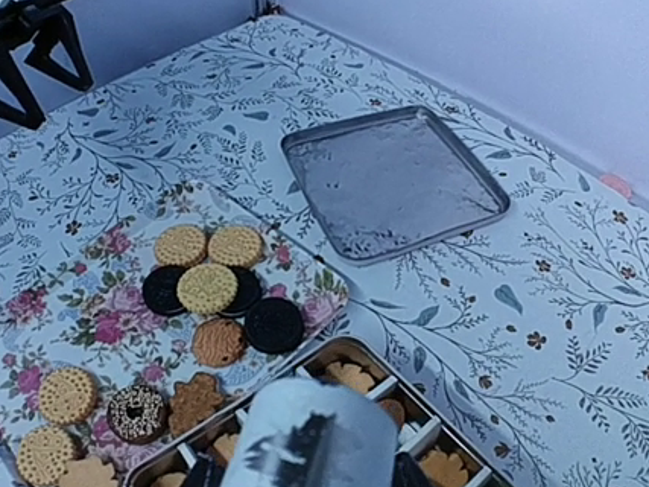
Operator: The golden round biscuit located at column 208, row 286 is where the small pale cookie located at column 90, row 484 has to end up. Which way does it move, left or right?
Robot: right
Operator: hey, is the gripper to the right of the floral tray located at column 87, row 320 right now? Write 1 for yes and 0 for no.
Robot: 1
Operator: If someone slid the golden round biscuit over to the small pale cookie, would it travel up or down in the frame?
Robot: down
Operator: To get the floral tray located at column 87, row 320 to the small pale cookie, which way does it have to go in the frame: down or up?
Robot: down
